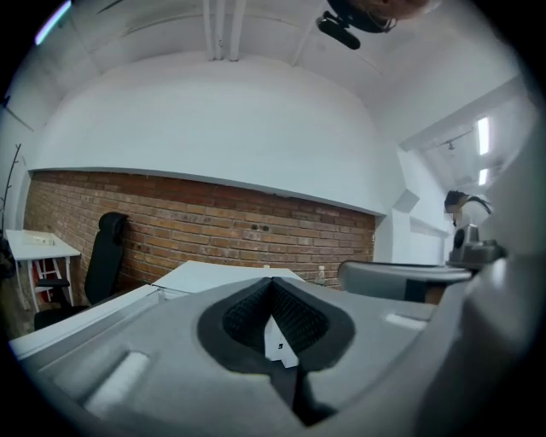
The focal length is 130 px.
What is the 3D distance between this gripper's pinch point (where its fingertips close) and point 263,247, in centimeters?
72.2

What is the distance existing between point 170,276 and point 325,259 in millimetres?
952

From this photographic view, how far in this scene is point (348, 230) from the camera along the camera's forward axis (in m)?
1.01

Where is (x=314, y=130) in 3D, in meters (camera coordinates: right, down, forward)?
(0.326, -0.684, 0.868)

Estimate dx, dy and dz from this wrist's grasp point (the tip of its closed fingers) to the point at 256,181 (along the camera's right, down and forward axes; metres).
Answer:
(-0.099, -0.258, 0.596)

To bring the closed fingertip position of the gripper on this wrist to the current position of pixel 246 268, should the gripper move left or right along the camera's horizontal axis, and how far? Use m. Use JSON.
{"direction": "left", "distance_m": 0.121}

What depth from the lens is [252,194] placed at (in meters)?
0.83

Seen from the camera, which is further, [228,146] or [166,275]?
[228,146]

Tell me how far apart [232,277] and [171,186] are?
73.0cm

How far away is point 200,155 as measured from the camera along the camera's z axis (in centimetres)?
63.3

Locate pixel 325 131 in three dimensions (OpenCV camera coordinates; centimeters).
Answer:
(43.2, -70.3, 89.8)

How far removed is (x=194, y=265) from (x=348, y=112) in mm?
1851

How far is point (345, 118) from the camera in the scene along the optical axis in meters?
1.01

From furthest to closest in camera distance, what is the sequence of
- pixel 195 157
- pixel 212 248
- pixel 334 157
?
pixel 334 157
pixel 212 248
pixel 195 157

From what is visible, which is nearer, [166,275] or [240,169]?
[166,275]

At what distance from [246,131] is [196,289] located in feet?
2.81

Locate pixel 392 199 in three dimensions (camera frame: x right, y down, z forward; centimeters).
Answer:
(110.0, -16.9, 93.2)

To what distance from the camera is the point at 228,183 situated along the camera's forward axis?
2.334 ft

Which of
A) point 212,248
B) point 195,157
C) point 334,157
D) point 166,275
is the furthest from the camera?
point 334,157

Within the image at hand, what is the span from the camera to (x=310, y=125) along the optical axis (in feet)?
2.84

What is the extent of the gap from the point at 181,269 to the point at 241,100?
1105mm

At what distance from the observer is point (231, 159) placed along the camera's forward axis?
0.68 meters

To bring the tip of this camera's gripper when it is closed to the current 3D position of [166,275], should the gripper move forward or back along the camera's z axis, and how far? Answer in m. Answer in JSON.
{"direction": "forward", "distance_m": 0.179}

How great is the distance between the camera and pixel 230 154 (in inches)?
26.80

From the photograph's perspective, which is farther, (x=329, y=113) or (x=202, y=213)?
(x=329, y=113)

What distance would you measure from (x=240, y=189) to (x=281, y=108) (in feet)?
2.35

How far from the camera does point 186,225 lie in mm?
704
